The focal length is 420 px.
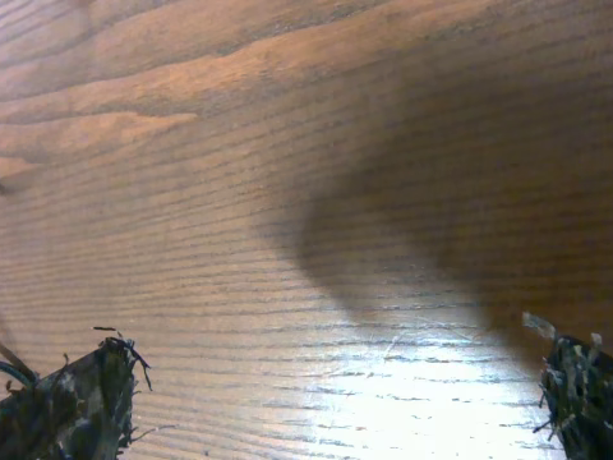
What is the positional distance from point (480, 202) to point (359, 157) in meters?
0.039

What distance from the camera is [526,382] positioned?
107mm

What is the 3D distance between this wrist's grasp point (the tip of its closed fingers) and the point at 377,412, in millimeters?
43

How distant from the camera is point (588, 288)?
0.327 ft

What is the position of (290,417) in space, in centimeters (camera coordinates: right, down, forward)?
(-0.5, 6.4, 14.3)

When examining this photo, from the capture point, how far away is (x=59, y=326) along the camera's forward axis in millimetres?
205

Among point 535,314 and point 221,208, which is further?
point 221,208

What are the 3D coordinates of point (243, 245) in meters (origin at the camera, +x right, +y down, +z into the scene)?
(-0.022, 0.006, 0.151)

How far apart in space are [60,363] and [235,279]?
0.379 feet

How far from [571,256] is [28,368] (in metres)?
0.248

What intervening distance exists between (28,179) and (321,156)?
0.165 meters

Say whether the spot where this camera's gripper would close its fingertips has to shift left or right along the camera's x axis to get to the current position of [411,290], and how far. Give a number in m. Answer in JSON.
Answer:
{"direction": "right", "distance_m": 0.026}

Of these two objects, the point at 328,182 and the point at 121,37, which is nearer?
the point at 328,182

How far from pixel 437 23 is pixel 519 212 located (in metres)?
0.059

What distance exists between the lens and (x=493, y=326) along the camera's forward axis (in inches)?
4.36

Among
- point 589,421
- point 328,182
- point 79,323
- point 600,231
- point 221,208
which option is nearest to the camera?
point 589,421

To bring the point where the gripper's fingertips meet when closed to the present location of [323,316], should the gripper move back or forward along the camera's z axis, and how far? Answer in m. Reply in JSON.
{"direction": "forward", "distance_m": 0.041}

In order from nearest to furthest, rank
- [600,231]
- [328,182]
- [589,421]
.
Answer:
[589,421], [600,231], [328,182]

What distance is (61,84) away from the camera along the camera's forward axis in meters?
0.201

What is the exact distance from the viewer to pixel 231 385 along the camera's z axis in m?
0.155

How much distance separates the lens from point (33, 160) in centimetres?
21.3

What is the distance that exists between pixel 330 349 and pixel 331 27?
0.104 m

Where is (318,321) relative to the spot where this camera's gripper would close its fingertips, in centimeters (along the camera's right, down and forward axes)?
(-0.1, -0.4, 4.2)

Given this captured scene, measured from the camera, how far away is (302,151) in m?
0.139

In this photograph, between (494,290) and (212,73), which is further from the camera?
(212,73)

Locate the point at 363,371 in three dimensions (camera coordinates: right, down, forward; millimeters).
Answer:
(18, 44, 130)

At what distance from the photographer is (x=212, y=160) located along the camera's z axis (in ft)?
0.516
